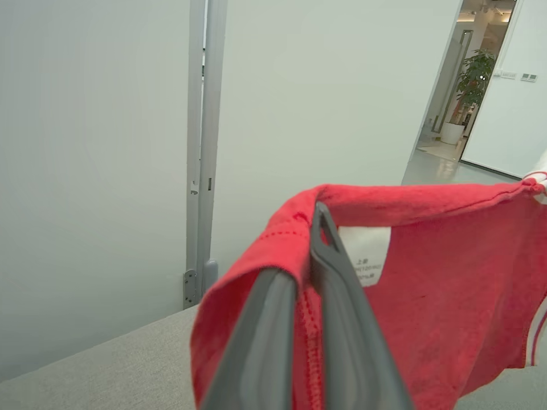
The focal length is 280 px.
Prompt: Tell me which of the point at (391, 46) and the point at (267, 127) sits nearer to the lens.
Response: point at (267, 127)

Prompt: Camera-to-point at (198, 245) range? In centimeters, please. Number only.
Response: 78.2

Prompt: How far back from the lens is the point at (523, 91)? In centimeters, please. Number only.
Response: 265.4

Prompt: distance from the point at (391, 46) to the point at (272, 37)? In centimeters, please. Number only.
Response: 48.7

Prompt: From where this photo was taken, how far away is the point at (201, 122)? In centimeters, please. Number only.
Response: 65.1

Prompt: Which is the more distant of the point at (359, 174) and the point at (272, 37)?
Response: point at (359, 174)

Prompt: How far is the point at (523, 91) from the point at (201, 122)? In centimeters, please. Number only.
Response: 359.9

